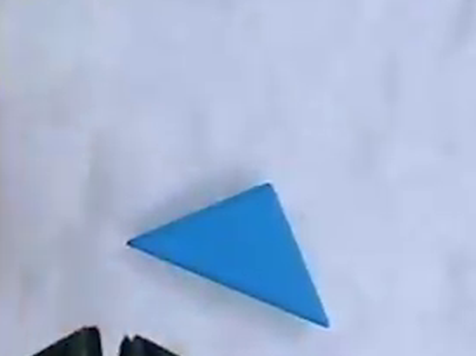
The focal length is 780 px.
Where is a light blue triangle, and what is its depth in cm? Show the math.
Position in the image: (244, 250)
Edges: (227, 287), (270, 183)
Span in pixels = √((270 - 227)² + (287 - 183)²) = 113 px
Real span ≈ 2.5 cm
Distance from the camera = focal length · real span / span in pixels = 780 · 2.5 / 113 = 17.3 cm
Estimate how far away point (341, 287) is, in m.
0.179
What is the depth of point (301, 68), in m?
0.179
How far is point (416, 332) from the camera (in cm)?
17.9
